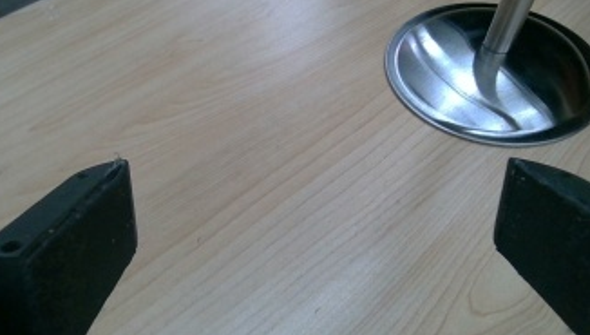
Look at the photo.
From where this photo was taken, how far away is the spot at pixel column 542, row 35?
Maybe 0.300 metres.
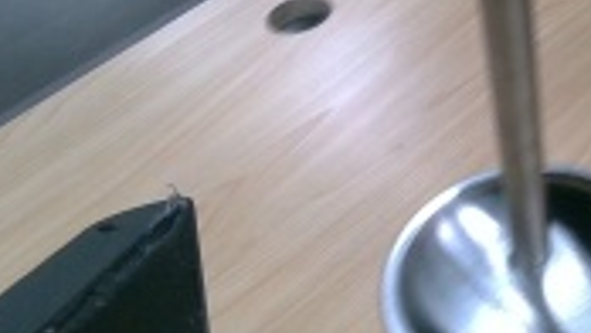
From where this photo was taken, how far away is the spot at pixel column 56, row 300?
Maybe 0.075 metres.
